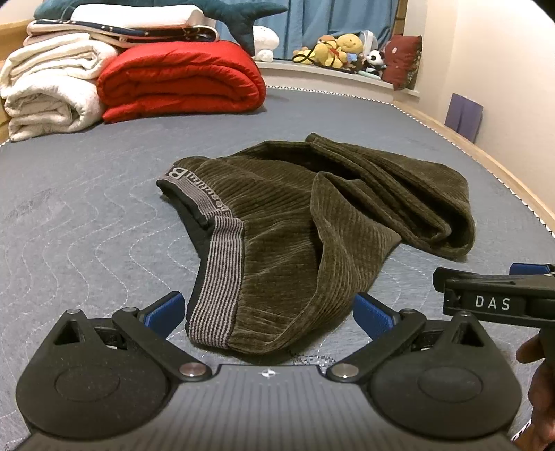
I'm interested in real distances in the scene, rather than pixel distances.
<question>Measure how far the spot at pixel (193, 36) and the spot at pixel (90, 234) are from each other.</question>
<answer>approximately 0.855 m</answer>
<question>Would you say the spot at pixel (104, 209) or the spot at pixel (370, 61) is farther from the camera?</question>
<answer>the spot at pixel (370, 61)</answer>
<question>Find the depth of the spot at pixel (193, 36).</question>
<answer>approximately 0.737 m</answer>
<question>Straight-line distance, the spot at pixel (295, 136) to the spot at pixel (364, 112)?</question>
<answer>approximately 0.619 m</answer>
<question>Camera distance of the spot at pixel (364, 112)?</question>
<answer>approximately 1.099 m</answer>
<question>Report the depth value at the spot at pixel (295, 136).</question>
<answer>approximately 0.707 m</answer>
<question>what depth is the spot at pixel (278, 30) at</question>
<answer>approximately 1.661 m</answer>
